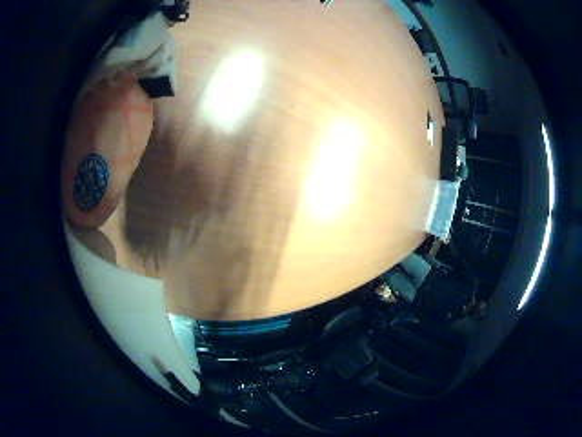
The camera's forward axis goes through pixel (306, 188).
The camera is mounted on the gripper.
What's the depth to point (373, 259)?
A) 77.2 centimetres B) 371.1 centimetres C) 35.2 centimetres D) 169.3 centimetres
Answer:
C)
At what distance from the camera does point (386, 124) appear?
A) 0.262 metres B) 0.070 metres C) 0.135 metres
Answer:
A)
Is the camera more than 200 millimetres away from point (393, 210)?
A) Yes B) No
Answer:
A)
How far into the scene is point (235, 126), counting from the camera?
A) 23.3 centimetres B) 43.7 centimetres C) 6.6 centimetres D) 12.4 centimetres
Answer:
D)
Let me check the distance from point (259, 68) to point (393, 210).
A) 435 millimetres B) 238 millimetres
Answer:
A)
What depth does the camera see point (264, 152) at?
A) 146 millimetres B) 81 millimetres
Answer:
A)
